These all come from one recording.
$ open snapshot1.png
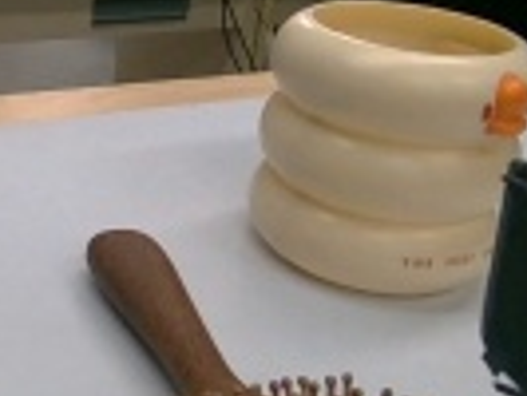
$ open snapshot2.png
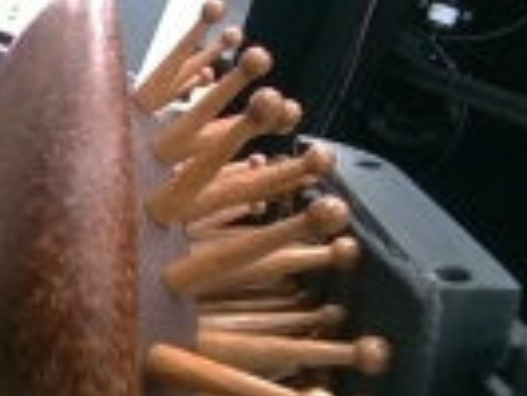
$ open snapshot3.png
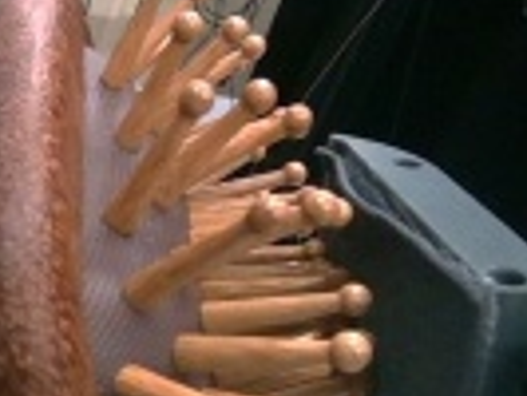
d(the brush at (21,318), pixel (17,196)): 0.4 in
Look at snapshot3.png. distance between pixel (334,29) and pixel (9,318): 53.4 in
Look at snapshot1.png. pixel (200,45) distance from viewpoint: 71.3 in
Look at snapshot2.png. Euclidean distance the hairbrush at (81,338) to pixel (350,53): 54.2 in
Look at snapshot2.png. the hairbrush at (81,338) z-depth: 2.9 in
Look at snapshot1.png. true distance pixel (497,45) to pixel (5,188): 8.7 in
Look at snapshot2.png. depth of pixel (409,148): 60.0 in
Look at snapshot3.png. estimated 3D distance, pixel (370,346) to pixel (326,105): 52.5 in
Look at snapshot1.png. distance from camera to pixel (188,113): 20.6 in
